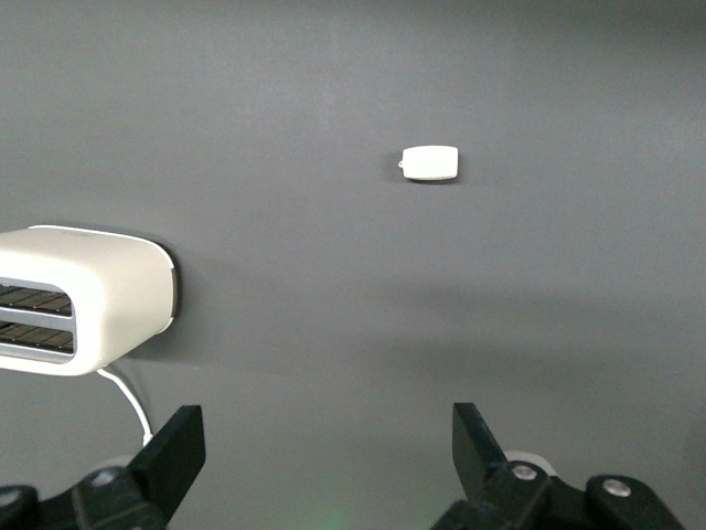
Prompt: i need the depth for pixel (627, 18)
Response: 46.2 cm, roughly.

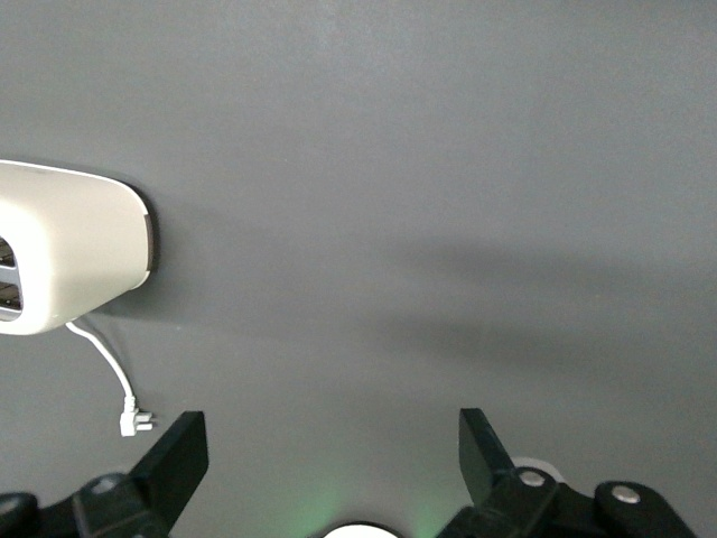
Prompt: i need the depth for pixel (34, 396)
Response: 63.2 cm, roughly.

